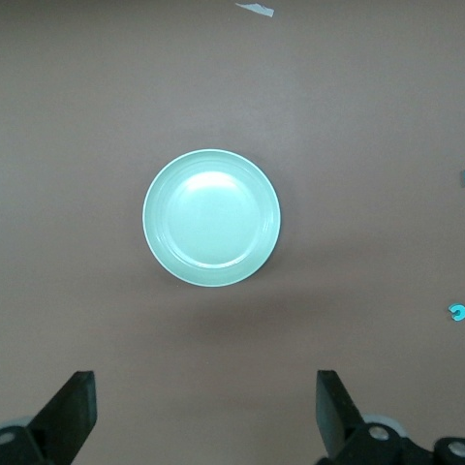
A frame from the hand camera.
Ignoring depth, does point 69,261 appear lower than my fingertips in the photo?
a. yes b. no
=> b
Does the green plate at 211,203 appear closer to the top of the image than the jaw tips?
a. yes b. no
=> a
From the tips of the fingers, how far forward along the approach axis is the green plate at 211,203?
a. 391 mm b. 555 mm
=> a
